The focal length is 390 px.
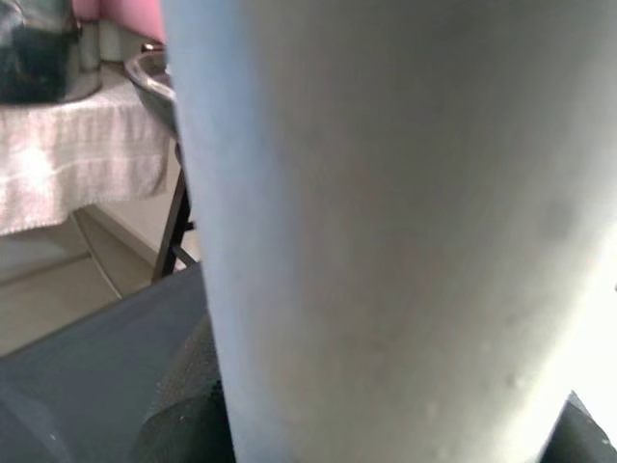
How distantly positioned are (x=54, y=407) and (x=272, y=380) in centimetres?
22.0

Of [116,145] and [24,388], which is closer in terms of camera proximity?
[24,388]

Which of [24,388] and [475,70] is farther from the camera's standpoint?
[24,388]

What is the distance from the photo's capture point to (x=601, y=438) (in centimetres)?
6.4

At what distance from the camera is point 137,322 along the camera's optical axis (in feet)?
0.896

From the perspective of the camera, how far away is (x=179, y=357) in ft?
0.245

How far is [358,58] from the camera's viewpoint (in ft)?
0.137

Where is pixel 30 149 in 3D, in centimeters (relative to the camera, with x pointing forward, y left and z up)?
(45.9, 32.5, 9.0)

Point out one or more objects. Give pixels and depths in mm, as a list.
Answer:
- leg (386, 232): 47 mm

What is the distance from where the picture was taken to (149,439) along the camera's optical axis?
0.062 meters

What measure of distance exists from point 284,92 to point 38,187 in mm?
550

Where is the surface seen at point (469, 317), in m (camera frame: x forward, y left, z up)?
(0.051, -0.021, -0.012)

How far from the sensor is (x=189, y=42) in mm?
48

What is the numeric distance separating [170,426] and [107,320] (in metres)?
0.236

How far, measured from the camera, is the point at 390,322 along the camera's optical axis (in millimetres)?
52

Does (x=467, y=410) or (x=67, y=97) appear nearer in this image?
(x=467, y=410)

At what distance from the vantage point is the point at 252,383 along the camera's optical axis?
6.3 centimetres
